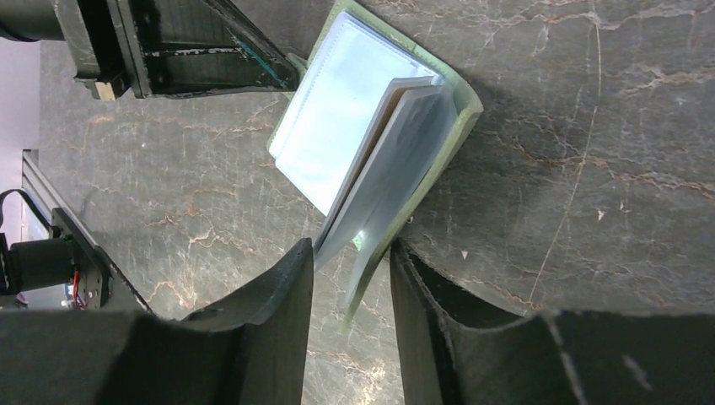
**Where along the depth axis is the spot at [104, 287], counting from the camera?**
Approx. 17.3 inches

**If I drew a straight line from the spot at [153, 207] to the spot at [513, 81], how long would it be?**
Approx. 13.5 inches

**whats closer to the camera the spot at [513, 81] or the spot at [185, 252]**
The spot at [513, 81]

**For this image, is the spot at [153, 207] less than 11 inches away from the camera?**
No

